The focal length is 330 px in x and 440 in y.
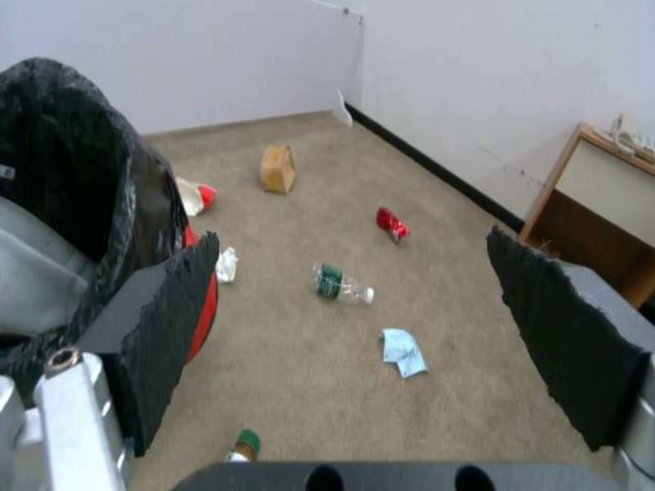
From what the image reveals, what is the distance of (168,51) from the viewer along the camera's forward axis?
104.8cm

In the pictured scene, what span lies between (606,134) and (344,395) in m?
1.180

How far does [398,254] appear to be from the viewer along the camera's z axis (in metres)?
1.130

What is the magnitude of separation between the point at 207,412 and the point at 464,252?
1028 millimetres

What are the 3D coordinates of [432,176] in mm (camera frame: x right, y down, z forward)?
(526, -264, 1692)

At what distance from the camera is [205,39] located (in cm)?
113.0

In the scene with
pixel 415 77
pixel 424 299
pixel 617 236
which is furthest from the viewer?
pixel 415 77

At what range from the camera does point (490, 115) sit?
1.525m

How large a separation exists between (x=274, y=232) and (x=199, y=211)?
21.8cm

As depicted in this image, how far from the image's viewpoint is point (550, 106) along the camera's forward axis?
1.389m

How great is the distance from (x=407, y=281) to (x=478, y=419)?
0.363m

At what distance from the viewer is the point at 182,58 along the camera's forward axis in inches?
43.08

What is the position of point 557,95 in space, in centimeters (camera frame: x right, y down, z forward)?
(94.7, -47.1, 136.8)

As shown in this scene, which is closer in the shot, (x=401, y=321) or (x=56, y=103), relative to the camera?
(x=56, y=103)

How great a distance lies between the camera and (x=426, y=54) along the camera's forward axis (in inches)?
64.09

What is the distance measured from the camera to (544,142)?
1432 millimetres

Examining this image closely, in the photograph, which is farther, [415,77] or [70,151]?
[415,77]

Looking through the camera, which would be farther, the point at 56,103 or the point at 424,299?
the point at 424,299

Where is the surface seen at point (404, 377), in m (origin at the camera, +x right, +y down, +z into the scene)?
(0.178, 0.236, 0.786)

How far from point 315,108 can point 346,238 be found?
836 millimetres

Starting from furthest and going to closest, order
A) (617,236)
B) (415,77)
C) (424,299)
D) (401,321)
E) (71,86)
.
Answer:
(415,77) > (617,236) > (424,299) > (401,321) > (71,86)

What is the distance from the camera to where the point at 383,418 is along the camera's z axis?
2.289 ft

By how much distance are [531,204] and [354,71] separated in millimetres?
1046
